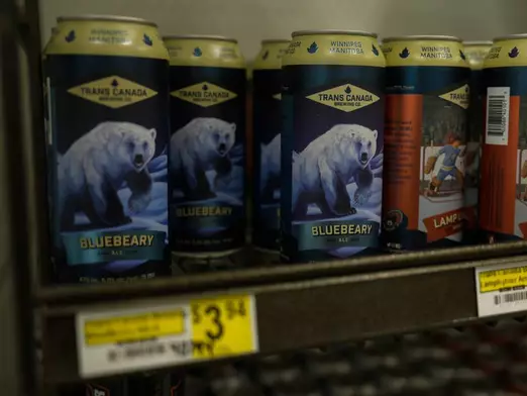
[INFO] camera range to the can rim at (x=106, y=18): 601 mm
[INFO] the can rim at (x=106, y=18) / the price tag at (x=165, y=335) larger: The price tag
[INFO] the beer can at (x=108, y=149) width estimate: 68 mm
